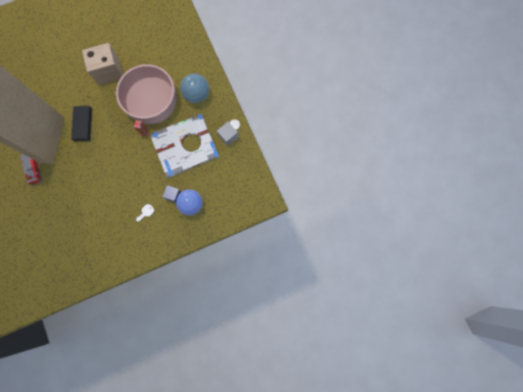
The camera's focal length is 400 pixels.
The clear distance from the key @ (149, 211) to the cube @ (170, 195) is 34 mm.
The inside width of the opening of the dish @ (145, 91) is 125 mm.
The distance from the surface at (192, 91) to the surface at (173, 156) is 155 mm.
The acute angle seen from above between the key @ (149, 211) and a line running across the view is 44°.
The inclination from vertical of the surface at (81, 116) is 90°.
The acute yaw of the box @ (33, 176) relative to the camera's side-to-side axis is 70°.
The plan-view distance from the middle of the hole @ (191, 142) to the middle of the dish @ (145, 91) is 150 mm.
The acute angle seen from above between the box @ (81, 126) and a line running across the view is 88°.
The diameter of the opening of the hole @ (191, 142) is 47 mm.
